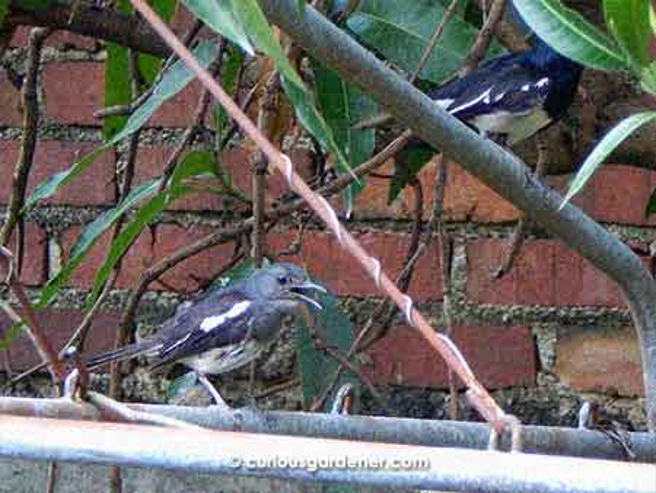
the depth at the brown stem at column 522, row 220?
A: 0.8 m
B: 1.9 m
C: 1.3 m

B

the green leaf at column 131, row 124 vs the red brick at column 537, row 276, which is further away
A: the green leaf
B: the red brick

B

What's the camera's distance to the bare twig at column 247, row 228?
A: 4.0 m
B: 1.9 m
C: 8.5 m

B

Camera-to-spot at column 54, row 156 range?
A: 1.2 m
B: 4.0 m
C: 2.2 m
D: 0.6 m

C

Please report the distance between the lens and the spot at column 45, row 72.
A: 1.5 m
B: 2.2 m

B

How far off is the spot at column 578, row 132 from whoever took this picture?
A: 2.0 m
B: 1.2 m
C: 0.7 m

A

Need depth of the spot at column 515, row 379 from the camera.
A: 1.4 m
B: 2.1 m
C: 0.9 m

B

